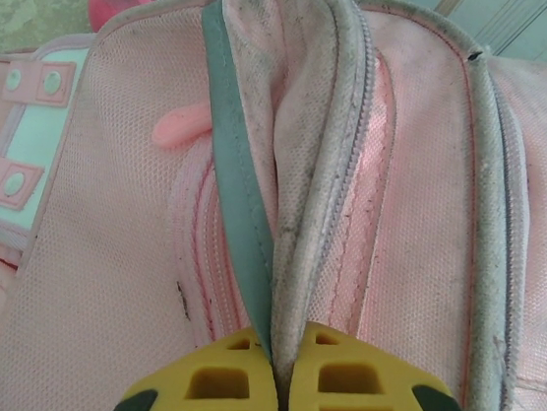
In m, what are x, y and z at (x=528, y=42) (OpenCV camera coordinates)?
(0.387, -0.246, 0.573)

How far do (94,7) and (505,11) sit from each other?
22.50 inches

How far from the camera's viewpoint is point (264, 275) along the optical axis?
0.082 m

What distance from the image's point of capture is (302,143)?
8.5 centimetres

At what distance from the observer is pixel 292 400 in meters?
0.060

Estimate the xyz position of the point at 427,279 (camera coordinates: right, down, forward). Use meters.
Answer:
(0.043, 0.021, 0.108)

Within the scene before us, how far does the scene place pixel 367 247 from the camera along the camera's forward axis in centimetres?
11.4

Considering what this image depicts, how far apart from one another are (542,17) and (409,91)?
1.929 feet

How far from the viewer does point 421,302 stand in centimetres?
10.6

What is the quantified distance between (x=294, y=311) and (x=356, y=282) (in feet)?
0.135

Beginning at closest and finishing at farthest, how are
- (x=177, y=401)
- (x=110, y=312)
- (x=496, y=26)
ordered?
(x=177, y=401) → (x=110, y=312) → (x=496, y=26)

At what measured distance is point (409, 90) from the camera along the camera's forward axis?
129 mm

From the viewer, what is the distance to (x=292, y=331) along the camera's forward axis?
7.3cm

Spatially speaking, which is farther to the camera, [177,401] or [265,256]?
[265,256]

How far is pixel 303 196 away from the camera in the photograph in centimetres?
8.1

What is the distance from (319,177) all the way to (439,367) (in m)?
0.061

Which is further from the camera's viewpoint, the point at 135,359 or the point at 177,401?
the point at 135,359

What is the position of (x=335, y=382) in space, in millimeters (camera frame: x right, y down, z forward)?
(12, 33, 73)

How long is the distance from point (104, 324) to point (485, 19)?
69.2 cm

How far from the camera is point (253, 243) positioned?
85mm

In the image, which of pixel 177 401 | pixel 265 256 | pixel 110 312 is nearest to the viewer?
pixel 177 401

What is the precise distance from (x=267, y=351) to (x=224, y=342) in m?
0.010

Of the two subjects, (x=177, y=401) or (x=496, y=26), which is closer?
(x=177, y=401)
